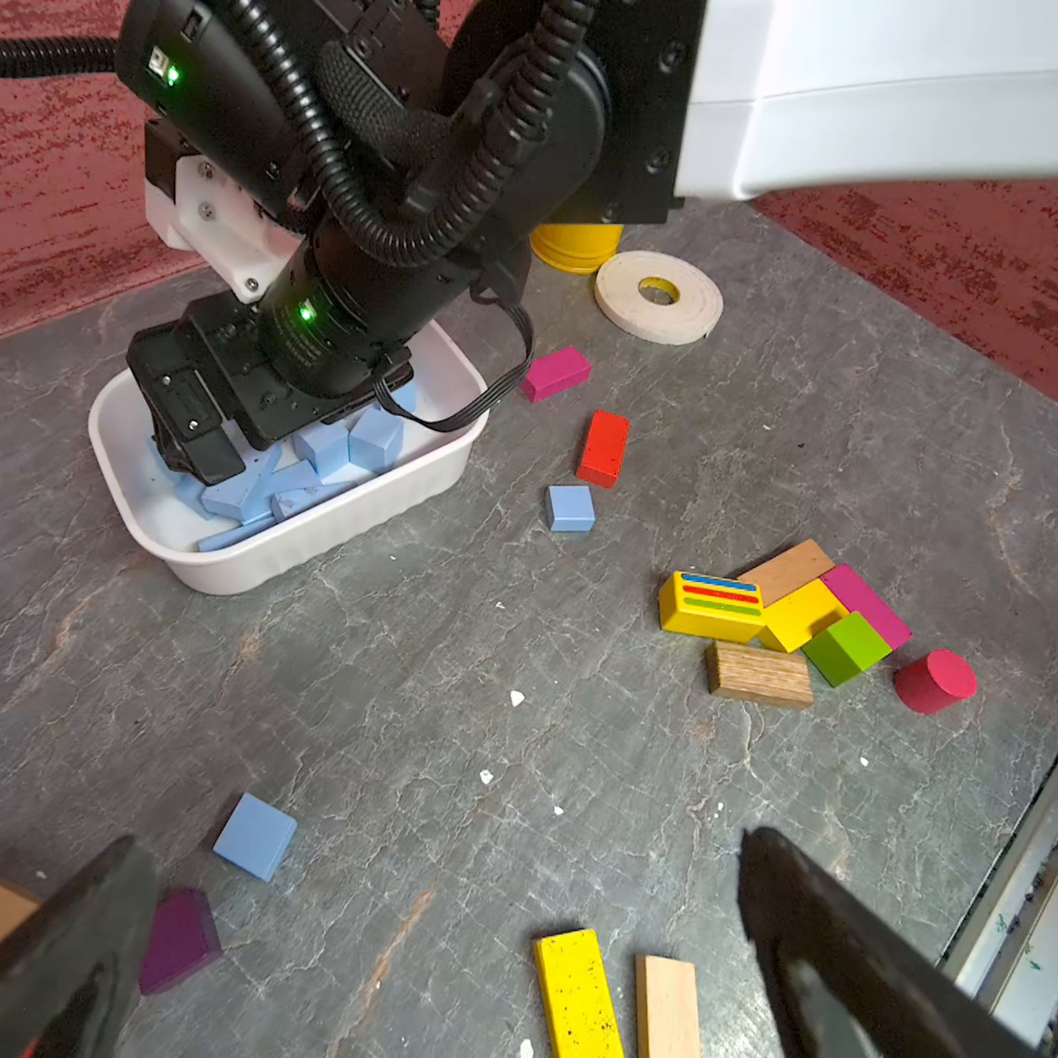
Vertical direction of the white tray @ (314, 531) from the small blue block @ (261, 828) in the frame: up
Sliding the purple block @ (184, 945) over to the white tray @ (314, 531) would move it in the image in this vertical direction: up.
For it to be horizontally centred in the picture, the small blue block @ (261, 828) would have to travel to the right.
